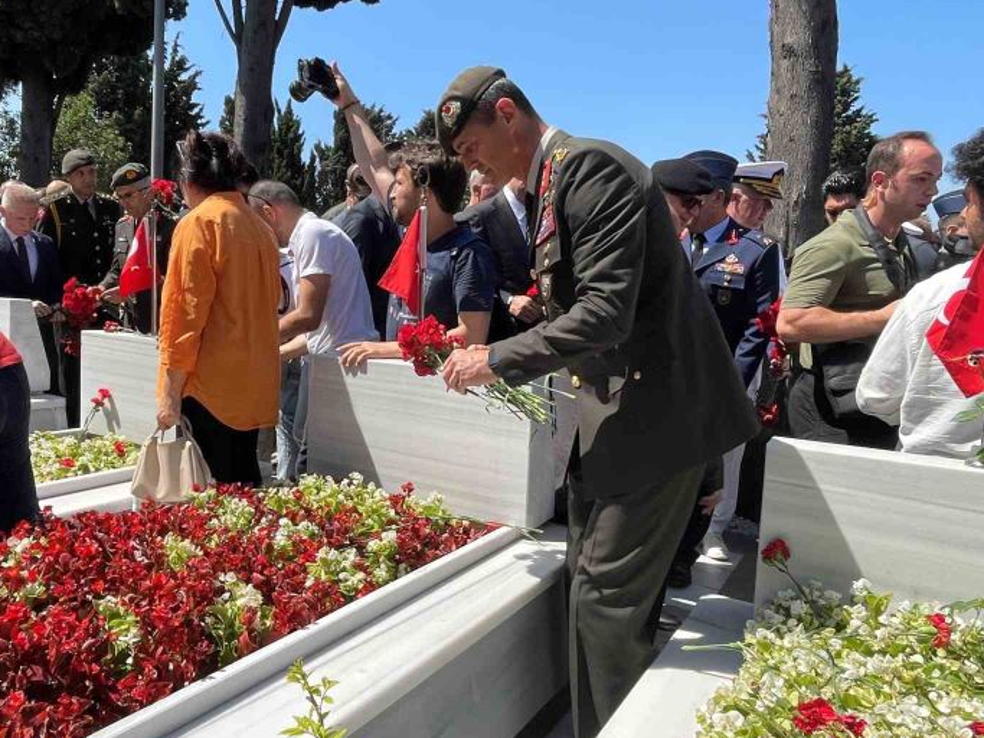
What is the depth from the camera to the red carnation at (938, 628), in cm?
206.8
